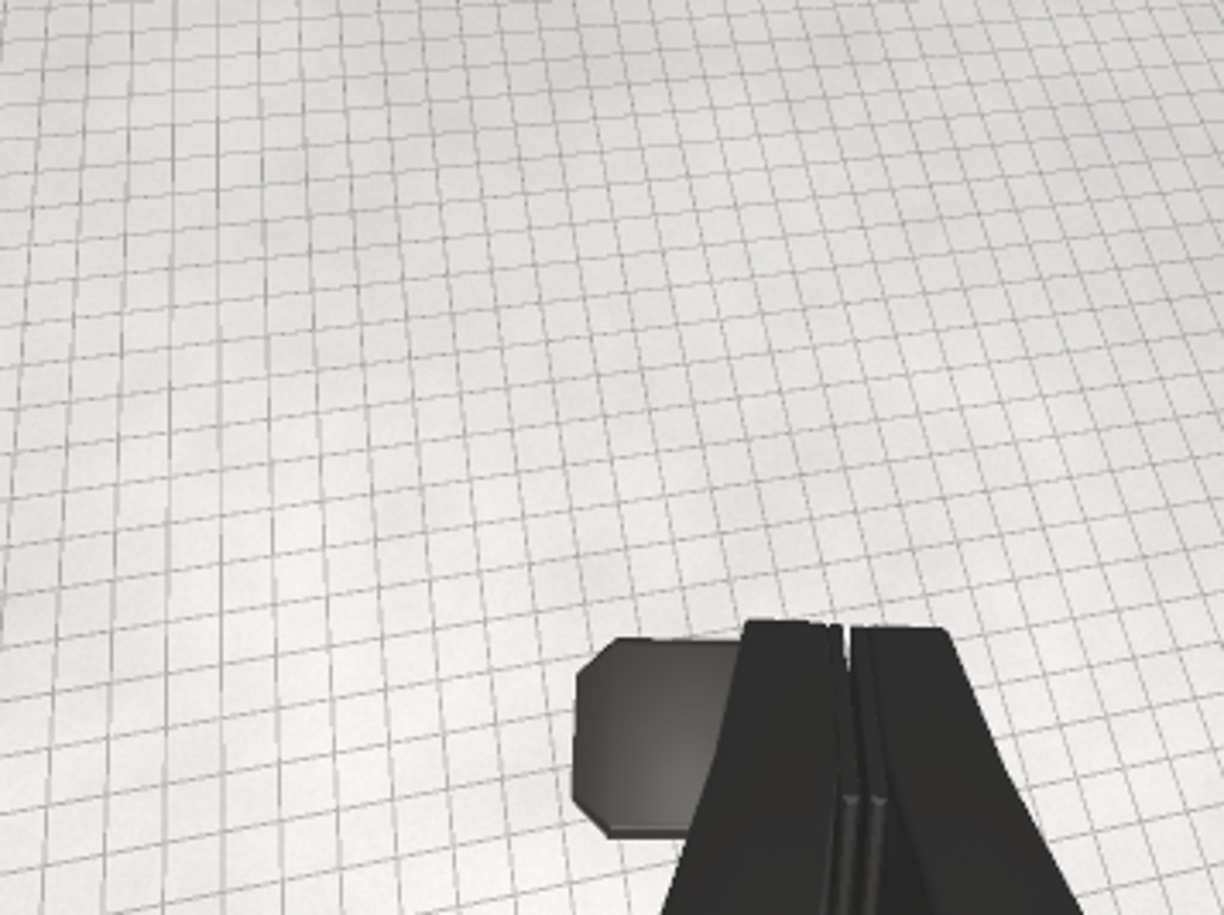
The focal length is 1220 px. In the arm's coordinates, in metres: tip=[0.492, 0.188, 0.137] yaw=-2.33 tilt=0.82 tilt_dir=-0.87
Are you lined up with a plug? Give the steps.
Plug: at (649, 731)
Spot straight below the gripper: (749, 796)
Offset right in the image ≈ -0.016 m
Offset up in the image ≈ 0.008 m
Image right, in the arm's axes = (cos(yaw), sin(yaw)) = (cos(-2.33), sin(-2.33)) = (-0.688, -0.725)
Image up, in the arm's axes = (-sin(yaw), cos(yaw)) = (0.725, -0.688)
Move = offset right × image right + offset up × image up = -0.016 × (-0.688, -0.725) + 0.008 × (0.725, -0.688) = (0.017, 0.006) m
New position = tip + move = (0.492, 0.188) + (0.017, 0.006) = (0.509, 0.194) m
Length of the move = √(0.017² + 0.006²) = 0.018 m
Lined up (within 0.02 m)? 0.018 < 0.02, so yes
